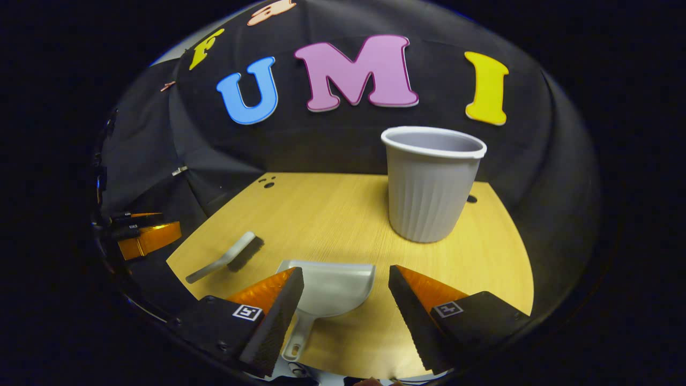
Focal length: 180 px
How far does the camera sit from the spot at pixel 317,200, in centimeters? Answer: around 53.5 centimeters
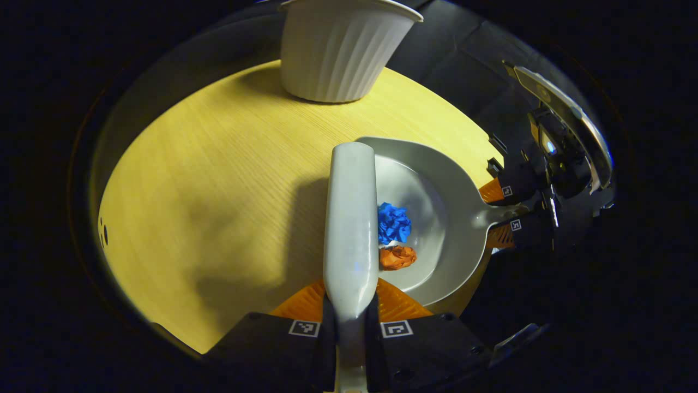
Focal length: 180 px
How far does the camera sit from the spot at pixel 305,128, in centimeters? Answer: around 21.9 centimeters
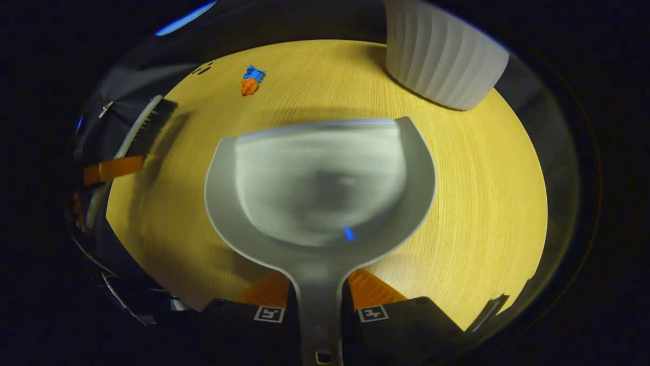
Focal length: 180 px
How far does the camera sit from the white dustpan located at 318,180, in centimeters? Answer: around 15.8 centimeters
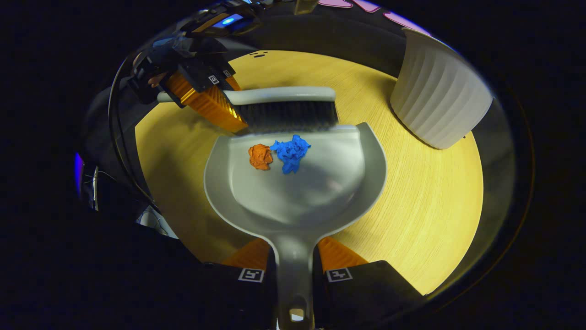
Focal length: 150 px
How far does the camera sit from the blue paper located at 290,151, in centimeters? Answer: around 16.5 centimeters
